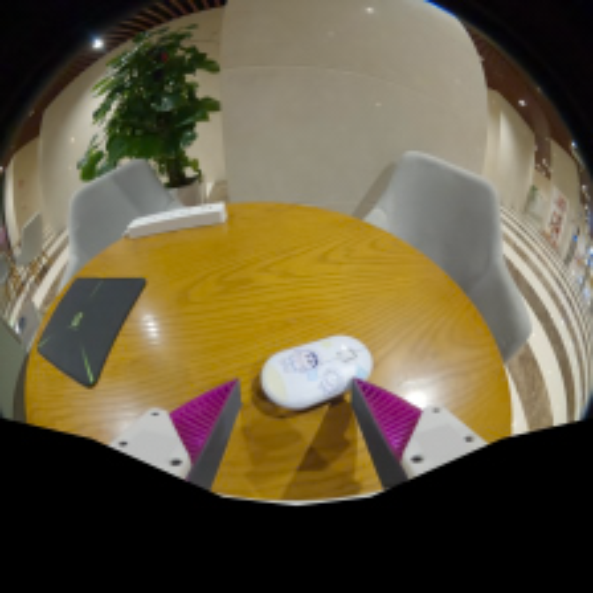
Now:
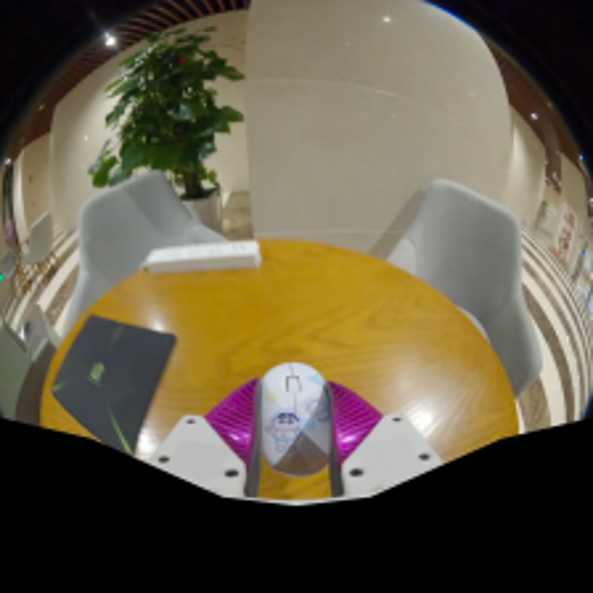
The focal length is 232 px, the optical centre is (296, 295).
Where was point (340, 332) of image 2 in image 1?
[291, 266]
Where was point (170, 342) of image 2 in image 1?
[141, 285]
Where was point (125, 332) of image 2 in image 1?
[105, 284]
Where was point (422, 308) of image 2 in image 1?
[378, 249]
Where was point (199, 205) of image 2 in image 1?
[183, 192]
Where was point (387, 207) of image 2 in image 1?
[360, 180]
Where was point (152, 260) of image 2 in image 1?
[131, 226]
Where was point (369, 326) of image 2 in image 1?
[320, 261]
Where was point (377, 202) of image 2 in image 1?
[349, 175]
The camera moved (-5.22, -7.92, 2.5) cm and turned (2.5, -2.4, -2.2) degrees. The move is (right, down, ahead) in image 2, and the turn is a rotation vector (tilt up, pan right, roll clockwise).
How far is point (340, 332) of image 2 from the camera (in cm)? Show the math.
Same point in image 1: (291, 266)
Lens distortion: small
With the camera's turn undone = (291, 266) rotated by (-2.5, 2.4, 2.2) degrees = (302, 276)
Parallax in y = 276 - 332 = -56 px
Pixels from centre = 276 - 295 = -19 px
Depth = (focal length × move down - pixels from centre × move ahead) / parallax = (232 × (-7.92) - (-19) × 2.5) / (-56) = (-1837.44 - (-47.5)) / (-56) = -1789.94 / (-56) = 32.0 cm
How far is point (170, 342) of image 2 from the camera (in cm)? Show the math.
Same point in image 1: (141, 285)
Lens distortion: too large to triangulate
Estimated depth ≈ 29.0 cm
